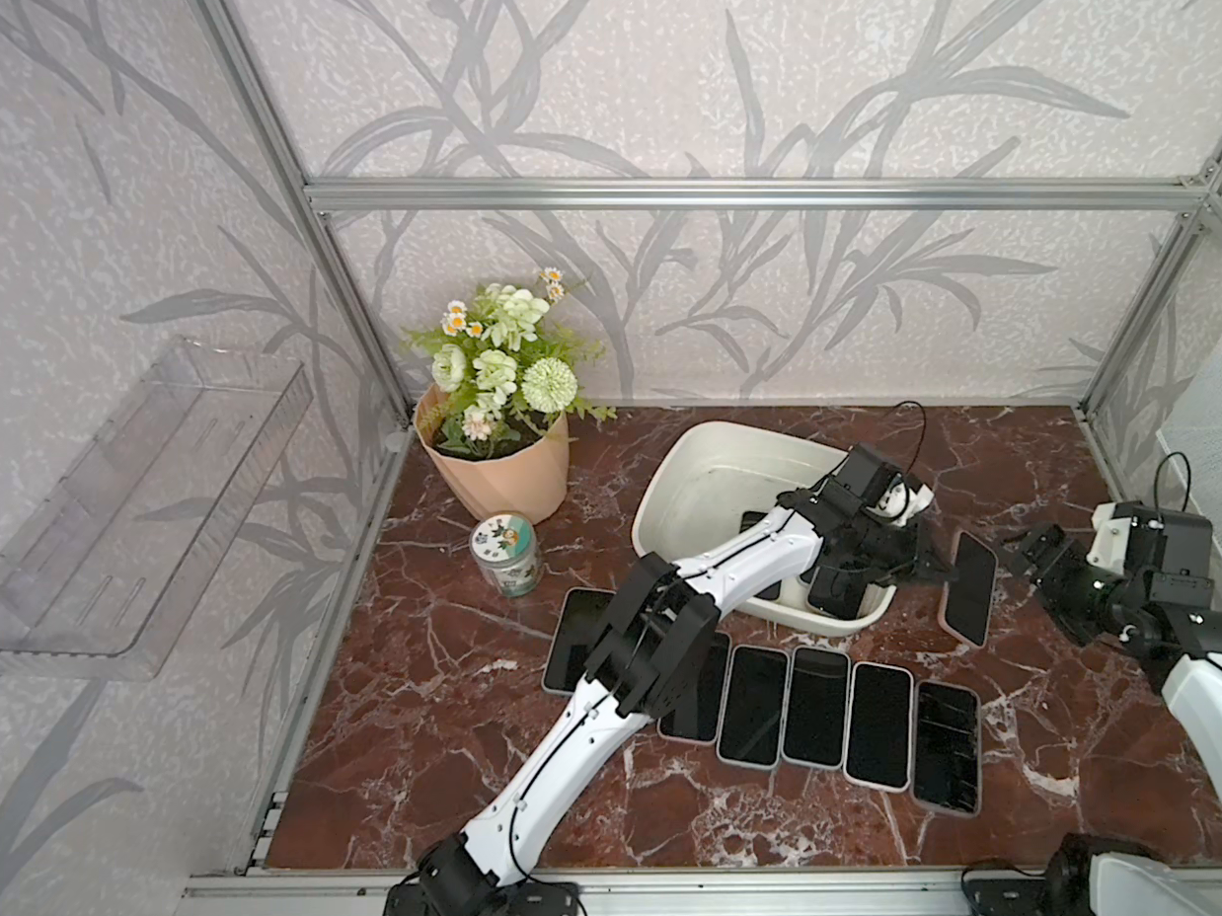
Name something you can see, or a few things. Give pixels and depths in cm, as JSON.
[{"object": "potted artificial flower plant", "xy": [494, 423], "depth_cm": 95.1}, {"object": "small patterned can", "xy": [505, 548], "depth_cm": 94.9}]
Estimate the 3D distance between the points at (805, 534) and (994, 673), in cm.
36.8
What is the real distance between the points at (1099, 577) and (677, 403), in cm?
73.5
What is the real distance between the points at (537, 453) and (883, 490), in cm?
44.2
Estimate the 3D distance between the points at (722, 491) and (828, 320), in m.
0.320
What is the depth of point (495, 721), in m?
0.889
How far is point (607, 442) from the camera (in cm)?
118.0
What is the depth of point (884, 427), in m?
1.203
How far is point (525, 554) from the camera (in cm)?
95.7
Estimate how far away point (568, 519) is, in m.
1.084
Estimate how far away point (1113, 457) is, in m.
1.219
